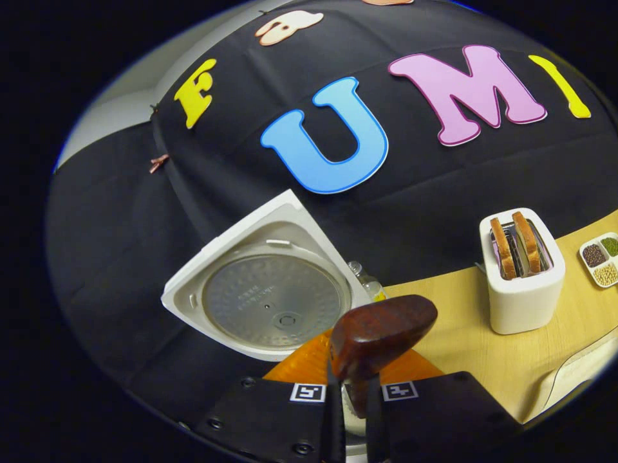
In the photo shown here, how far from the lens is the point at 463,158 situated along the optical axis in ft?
1.12

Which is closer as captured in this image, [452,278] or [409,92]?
[409,92]

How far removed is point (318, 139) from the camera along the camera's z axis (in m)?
0.47

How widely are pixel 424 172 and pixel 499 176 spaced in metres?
0.20

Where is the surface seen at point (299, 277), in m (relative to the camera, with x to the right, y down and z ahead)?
(-0.013, 0.061, 0.237)

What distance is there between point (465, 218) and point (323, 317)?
439 millimetres

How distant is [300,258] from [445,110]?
46.5 centimetres

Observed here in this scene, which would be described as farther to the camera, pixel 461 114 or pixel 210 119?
pixel 210 119

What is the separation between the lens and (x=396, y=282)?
567 millimetres

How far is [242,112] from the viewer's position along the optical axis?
1.517ft

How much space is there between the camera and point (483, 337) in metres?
0.23

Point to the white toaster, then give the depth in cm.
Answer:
(521, 283), 14.5 cm

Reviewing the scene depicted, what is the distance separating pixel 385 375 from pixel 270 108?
60.2 cm

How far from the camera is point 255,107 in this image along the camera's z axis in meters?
0.45

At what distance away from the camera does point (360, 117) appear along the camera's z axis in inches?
15.91

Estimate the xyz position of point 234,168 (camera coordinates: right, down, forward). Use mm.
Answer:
(-229, -209, 558)

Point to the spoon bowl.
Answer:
(381,334)

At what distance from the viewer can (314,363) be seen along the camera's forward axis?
0.09 meters

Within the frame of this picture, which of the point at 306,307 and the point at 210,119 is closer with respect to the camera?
the point at 306,307
